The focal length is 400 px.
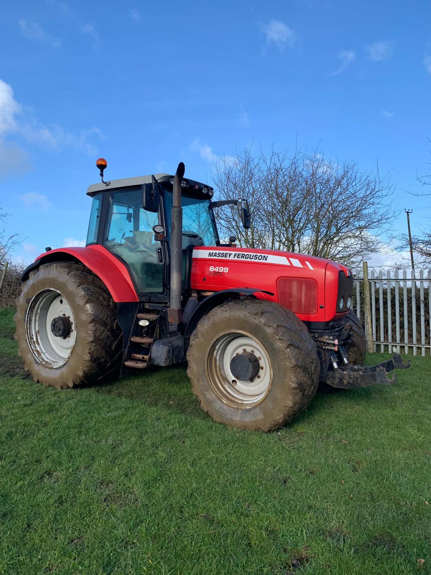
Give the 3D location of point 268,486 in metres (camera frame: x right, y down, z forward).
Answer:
(0.34, 1.29, 2.60)

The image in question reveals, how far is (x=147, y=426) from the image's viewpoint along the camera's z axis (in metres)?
3.63

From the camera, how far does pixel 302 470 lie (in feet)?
9.32

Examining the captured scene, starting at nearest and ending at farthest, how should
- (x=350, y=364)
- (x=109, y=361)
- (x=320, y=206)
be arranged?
(x=350, y=364) < (x=109, y=361) < (x=320, y=206)

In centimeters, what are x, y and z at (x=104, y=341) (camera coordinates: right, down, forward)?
(-126, 61, 457)

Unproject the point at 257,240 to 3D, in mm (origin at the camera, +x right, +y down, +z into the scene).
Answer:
(1158, -1306, 11047)

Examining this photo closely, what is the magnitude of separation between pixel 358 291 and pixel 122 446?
6.54m

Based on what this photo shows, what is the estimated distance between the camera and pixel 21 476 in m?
2.71

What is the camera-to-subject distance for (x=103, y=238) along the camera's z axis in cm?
513

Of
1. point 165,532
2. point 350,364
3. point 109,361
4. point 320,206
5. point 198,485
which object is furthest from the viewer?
point 320,206

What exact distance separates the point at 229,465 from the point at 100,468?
0.91m

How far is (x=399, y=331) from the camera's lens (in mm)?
8180

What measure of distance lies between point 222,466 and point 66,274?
10.0 feet

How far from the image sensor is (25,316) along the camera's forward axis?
5.25m

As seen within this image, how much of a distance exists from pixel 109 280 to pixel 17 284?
925cm

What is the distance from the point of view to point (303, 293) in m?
4.02

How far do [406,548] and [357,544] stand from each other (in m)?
0.24

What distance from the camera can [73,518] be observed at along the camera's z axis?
2.27 m

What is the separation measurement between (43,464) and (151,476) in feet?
2.72

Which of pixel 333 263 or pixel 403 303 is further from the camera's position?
pixel 403 303

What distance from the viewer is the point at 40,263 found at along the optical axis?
17.7 ft

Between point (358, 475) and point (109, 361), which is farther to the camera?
point (109, 361)

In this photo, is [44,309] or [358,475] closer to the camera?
[358,475]
